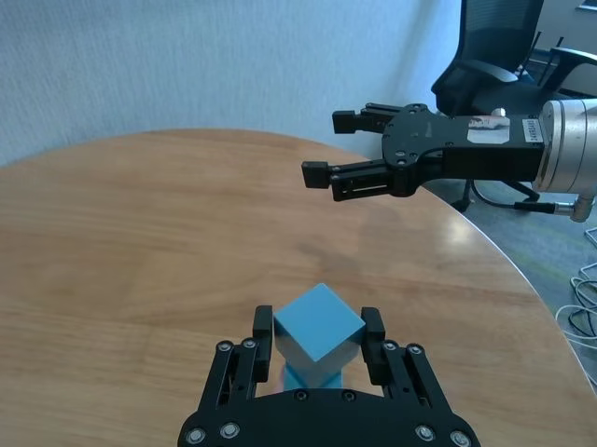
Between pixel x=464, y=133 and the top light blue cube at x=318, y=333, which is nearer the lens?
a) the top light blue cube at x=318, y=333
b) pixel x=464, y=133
a)
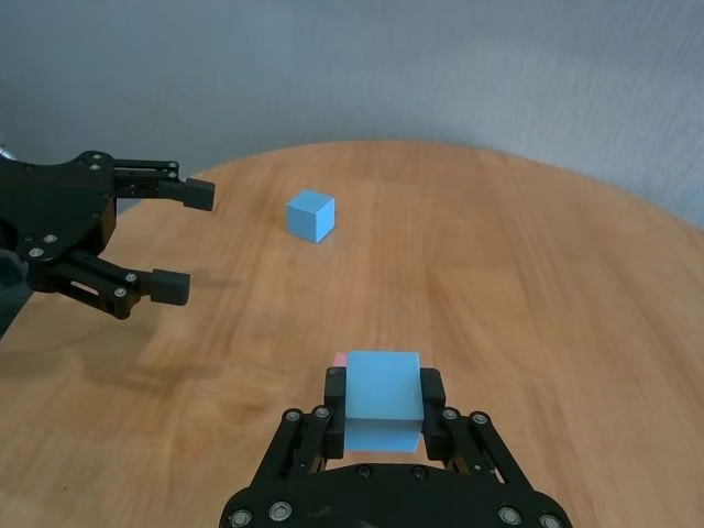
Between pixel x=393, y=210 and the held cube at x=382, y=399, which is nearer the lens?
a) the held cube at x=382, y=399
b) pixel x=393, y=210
a)
